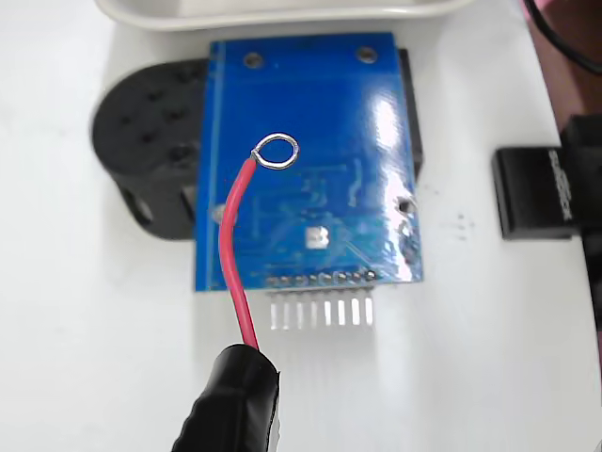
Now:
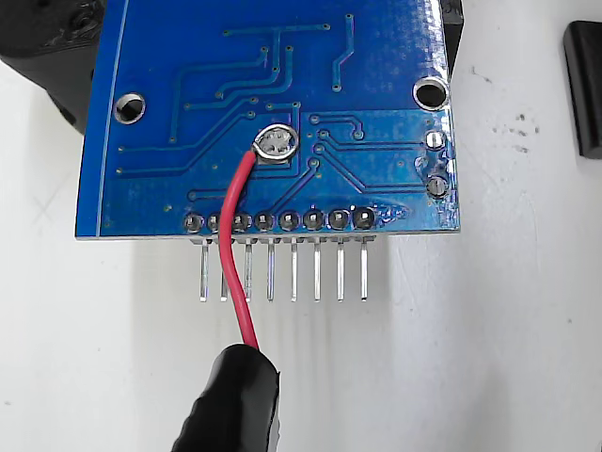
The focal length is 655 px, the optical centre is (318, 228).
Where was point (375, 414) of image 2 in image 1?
[373, 416]
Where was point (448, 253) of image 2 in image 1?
[414, 309]
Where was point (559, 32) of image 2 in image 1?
[487, 153]
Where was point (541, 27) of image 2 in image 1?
[474, 151]
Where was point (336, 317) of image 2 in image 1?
[343, 353]
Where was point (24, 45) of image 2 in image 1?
[137, 168]
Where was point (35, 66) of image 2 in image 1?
[144, 183]
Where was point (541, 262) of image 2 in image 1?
[478, 311]
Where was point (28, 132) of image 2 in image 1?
[108, 230]
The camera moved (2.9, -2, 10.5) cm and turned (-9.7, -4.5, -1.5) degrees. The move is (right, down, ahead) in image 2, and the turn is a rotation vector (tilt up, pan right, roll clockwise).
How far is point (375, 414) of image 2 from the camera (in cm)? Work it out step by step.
Same point in image 1: (373, 416)
Lens distortion: too large to triangulate
Estimated depth ≈ 19.8 cm
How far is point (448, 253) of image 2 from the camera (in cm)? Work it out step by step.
Same point in image 1: (414, 309)
Lens distortion: small
With the camera's turn undone = (414, 309) rotated by (9.7, 4.5, 1.5) degrees = (466, 201)
Shift in y = 201 - 253 = -52 px
Pixels from centre = 201 - 228 = -27 px
Depth = (focal length · move down - pixels from centre · move ahead) / shift = (655 · (-2) - (-27) · 10.5) / (-52) = (-1310 - (-283.5)) / (-52) = -1026.5 / (-52) = 19.7 cm
